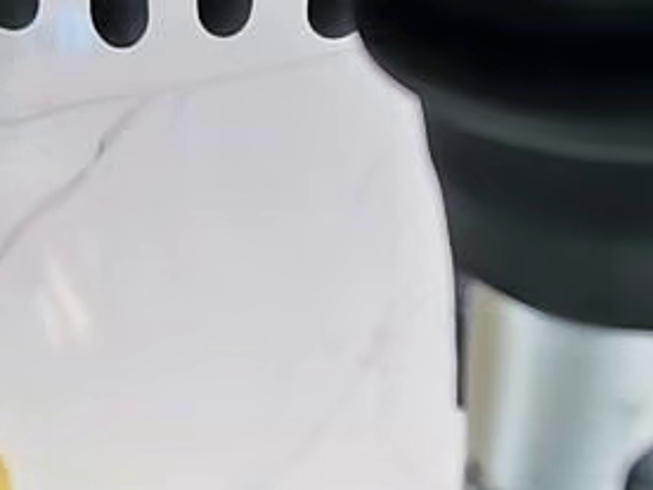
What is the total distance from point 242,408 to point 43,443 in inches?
9.10

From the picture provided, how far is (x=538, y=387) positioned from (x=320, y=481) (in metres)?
0.953

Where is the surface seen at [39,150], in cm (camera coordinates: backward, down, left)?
(-65.4, -8.8, 27.0)

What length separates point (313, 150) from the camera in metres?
0.815

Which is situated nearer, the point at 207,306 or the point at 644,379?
the point at 644,379

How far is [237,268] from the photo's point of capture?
2.676ft

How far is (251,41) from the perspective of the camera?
732 mm

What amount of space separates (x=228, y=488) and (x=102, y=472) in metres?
0.169

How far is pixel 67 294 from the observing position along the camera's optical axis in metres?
0.718

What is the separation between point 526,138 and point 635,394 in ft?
0.103

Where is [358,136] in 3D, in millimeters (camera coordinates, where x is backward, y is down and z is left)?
(-840, -124, -32)

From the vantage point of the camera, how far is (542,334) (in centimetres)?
7.8

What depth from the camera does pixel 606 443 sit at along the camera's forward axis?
0.084 meters

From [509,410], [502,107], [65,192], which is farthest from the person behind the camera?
[65,192]

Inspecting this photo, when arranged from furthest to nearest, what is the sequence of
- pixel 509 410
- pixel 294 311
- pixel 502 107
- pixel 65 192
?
pixel 294 311 → pixel 65 192 → pixel 509 410 → pixel 502 107

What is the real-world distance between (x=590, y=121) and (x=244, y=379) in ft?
2.744

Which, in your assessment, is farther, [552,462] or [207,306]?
[207,306]

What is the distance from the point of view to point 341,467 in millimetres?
1003

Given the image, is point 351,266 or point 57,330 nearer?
point 57,330

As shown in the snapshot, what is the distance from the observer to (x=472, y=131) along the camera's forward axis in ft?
0.221

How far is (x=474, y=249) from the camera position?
0.253 ft

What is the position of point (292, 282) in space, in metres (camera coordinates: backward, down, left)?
(-0.862, 0.042, 0.044)
